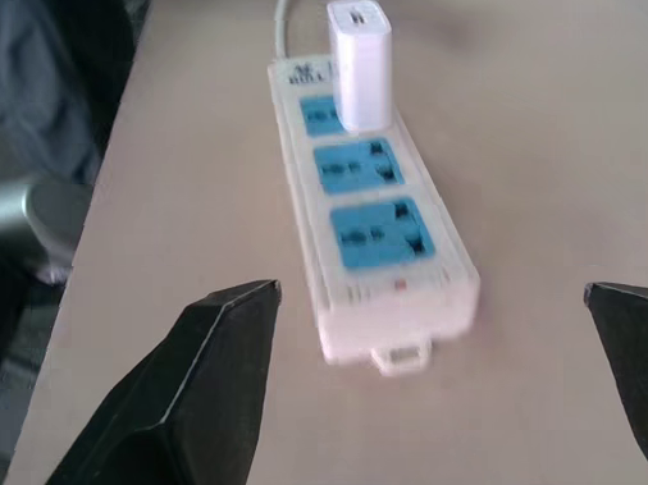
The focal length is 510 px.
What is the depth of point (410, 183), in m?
0.200
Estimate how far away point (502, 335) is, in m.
0.192
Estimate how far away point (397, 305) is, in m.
0.163
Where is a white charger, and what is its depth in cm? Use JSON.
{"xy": [357, 22], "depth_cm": 20.0}
